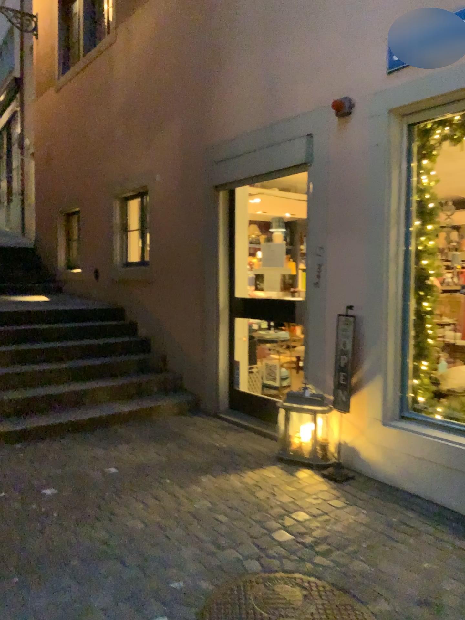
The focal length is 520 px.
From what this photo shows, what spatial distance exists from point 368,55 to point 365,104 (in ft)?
1.02

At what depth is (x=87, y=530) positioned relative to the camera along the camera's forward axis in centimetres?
264

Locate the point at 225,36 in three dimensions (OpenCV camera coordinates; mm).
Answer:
(-57, -2403, 4660)

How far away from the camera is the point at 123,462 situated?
11.9ft

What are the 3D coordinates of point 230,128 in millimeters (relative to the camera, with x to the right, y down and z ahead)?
(-13, -1565, 4633)

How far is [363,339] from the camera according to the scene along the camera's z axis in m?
3.52

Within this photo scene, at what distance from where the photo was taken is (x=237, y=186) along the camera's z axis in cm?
450

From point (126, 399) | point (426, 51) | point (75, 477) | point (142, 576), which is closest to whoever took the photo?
point (142, 576)

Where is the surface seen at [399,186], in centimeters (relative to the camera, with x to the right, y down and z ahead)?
(109, -76, 336)

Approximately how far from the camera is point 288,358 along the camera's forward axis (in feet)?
14.3

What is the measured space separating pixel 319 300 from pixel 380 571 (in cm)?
193

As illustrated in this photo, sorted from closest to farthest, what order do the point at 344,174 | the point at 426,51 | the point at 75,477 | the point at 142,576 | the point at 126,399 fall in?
the point at 142,576 → the point at 426,51 → the point at 75,477 → the point at 344,174 → the point at 126,399

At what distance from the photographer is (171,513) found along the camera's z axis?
2857mm

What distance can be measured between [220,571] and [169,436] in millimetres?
1963

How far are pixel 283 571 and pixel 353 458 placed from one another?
141 centimetres

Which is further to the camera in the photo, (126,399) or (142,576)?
(126,399)

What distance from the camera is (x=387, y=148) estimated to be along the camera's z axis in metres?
3.34

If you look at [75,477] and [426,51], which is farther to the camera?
[75,477]

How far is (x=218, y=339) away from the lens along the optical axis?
15.9 ft

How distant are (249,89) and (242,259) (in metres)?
1.45

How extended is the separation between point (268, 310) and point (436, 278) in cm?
149

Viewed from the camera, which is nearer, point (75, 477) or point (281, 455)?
point (75, 477)

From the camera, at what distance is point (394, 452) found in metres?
3.35
